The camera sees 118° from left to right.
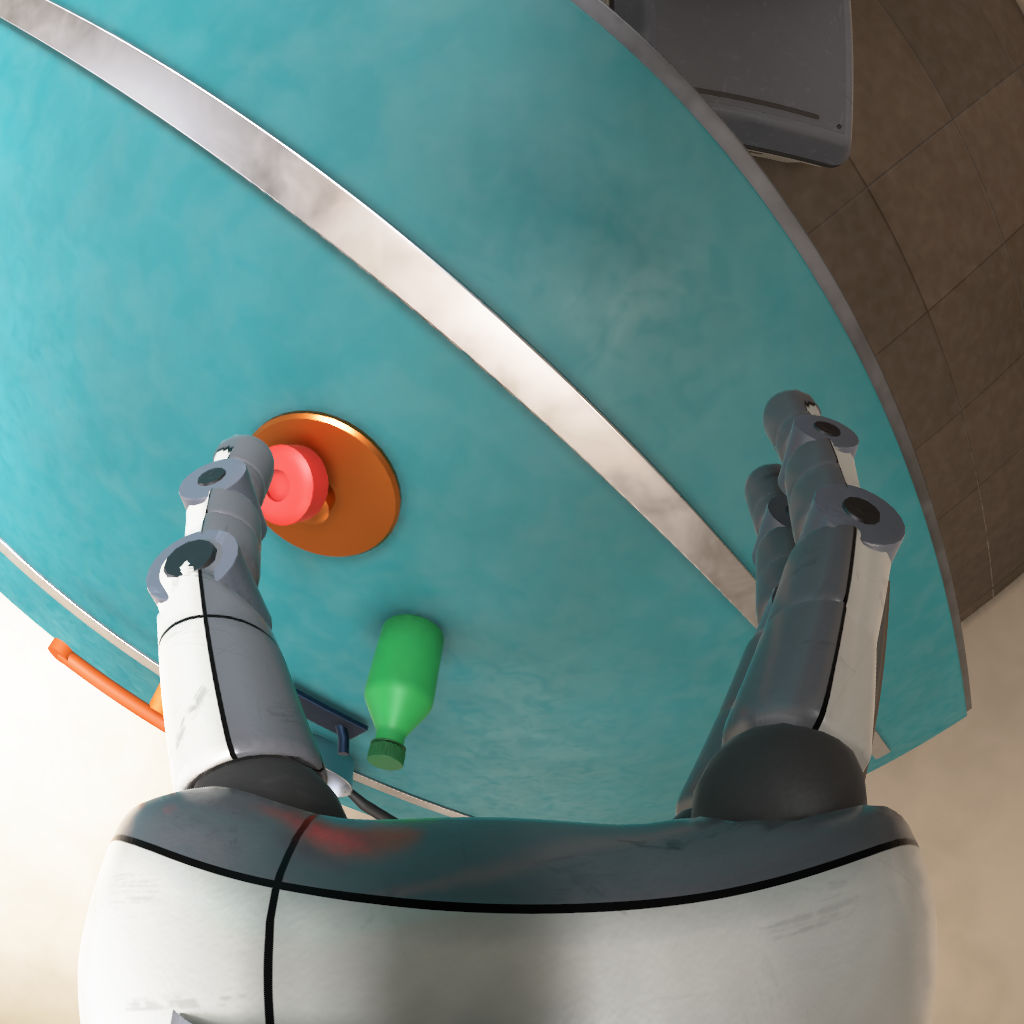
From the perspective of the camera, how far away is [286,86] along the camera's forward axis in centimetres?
20.9

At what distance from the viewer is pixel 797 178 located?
82.8 cm

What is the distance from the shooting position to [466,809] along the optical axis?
32.53 inches

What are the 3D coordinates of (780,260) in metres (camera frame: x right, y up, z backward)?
(0.177, 0.166, -0.267)

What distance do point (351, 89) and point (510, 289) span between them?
0.170m

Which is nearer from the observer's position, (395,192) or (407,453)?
(395,192)

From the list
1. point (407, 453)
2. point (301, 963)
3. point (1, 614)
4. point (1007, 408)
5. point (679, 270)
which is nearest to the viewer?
point (301, 963)

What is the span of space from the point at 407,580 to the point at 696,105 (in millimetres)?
444

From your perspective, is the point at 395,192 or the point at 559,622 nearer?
the point at 395,192

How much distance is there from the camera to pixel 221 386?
0.340 m

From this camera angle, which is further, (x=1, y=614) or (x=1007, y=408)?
(x=1, y=614)

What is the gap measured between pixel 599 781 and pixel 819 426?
777 mm

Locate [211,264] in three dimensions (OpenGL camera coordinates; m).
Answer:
(-0.214, 0.176, -0.281)

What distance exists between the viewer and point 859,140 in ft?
2.413

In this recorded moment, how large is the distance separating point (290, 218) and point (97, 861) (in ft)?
9.026

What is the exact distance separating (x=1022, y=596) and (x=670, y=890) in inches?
112.99

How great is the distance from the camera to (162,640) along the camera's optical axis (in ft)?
0.212

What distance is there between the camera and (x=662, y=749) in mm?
647

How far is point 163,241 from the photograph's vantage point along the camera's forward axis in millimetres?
266

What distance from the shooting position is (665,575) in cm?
43.7

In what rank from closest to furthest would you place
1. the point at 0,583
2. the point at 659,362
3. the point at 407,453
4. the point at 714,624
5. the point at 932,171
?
the point at 659,362, the point at 407,453, the point at 714,624, the point at 0,583, the point at 932,171

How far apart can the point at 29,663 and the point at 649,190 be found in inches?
118.73

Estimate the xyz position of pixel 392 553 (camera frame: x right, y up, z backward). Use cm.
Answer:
(-10.6, -3.7, -43.4)
